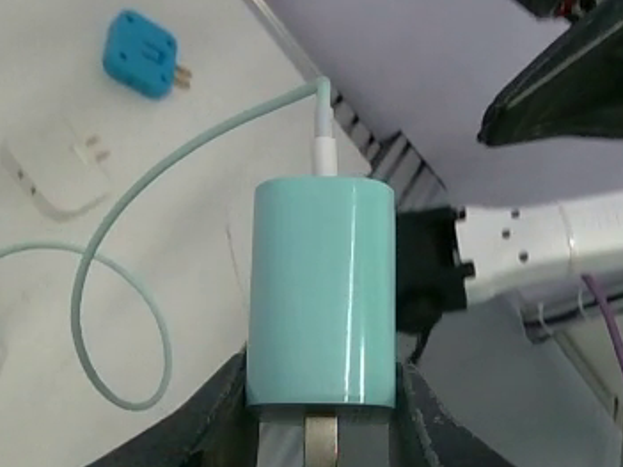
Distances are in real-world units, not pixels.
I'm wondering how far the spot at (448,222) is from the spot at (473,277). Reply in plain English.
The straight-line distance between the spot at (473,277) and the spot at (448,222) is 0.047 m.
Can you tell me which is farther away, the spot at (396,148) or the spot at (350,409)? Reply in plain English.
Comparing the spot at (350,409) and the spot at (396,148), the more distant object is the spot at (396,148).
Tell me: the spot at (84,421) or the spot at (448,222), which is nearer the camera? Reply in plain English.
Comparing how far the spot at (84,421) and the spot at (448,222) are from the camera, the nearer is the spot at (84,421).
